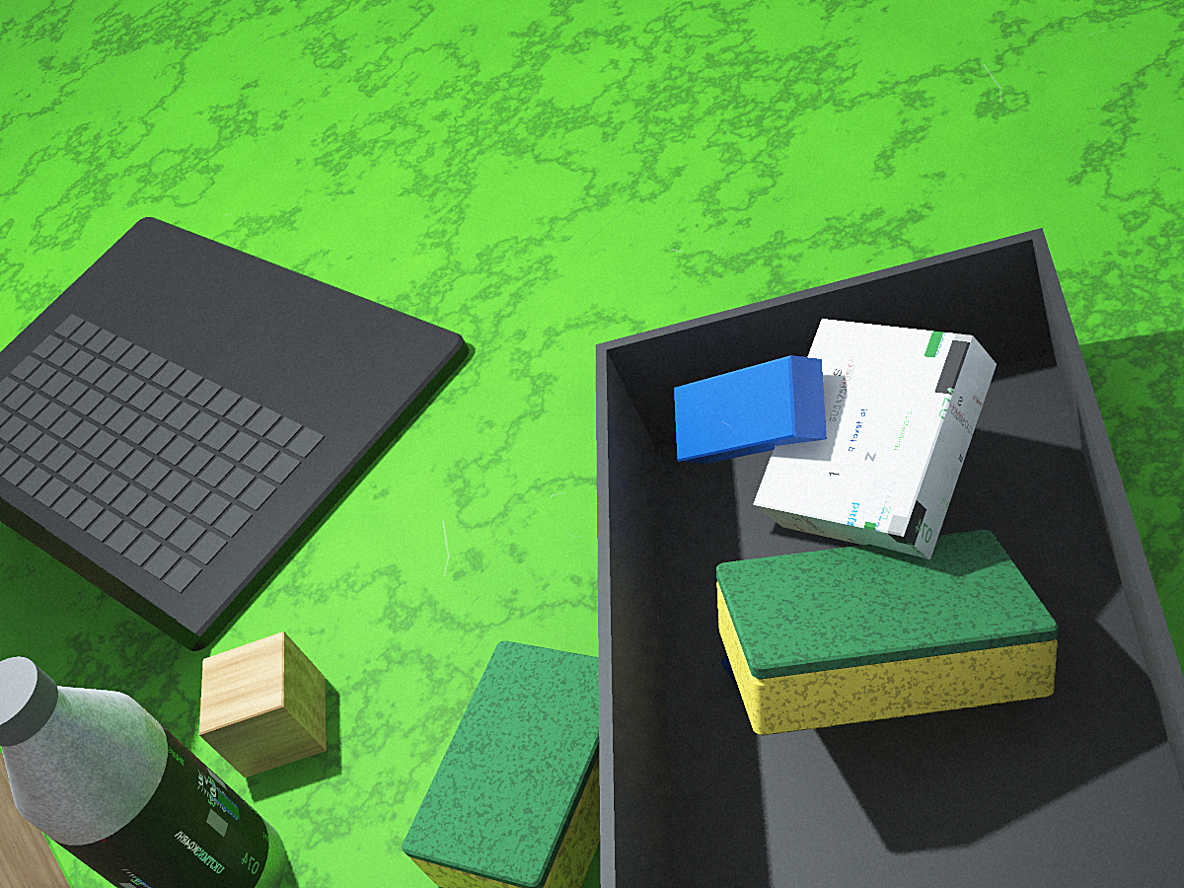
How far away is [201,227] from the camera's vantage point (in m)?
1.01

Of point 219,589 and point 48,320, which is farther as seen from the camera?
point 48,320

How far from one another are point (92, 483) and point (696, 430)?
0.39m

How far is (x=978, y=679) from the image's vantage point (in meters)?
0.55

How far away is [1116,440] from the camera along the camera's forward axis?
0.65 m

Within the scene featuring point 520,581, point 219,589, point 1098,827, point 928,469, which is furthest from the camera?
point 219,589

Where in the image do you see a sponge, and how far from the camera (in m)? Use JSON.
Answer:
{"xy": [517, 777], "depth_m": 0.600}

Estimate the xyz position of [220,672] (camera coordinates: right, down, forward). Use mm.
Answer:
(-168, 103, 683)

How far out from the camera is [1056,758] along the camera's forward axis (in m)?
0.56

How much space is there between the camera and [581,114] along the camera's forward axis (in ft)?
3.08

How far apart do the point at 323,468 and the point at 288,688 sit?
15.6 cm

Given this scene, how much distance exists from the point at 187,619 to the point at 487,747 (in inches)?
8.51

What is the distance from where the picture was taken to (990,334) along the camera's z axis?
2.215 ft

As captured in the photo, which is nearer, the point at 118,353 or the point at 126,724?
the point at 126,724

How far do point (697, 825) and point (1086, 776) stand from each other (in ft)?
0.49

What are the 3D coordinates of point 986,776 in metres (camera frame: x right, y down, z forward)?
(0.148, 0.125, 0.566)

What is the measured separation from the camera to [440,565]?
0.73m

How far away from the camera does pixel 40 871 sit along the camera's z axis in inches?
66.78

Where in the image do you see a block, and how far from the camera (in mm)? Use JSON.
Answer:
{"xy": [751, 410], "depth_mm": 613}
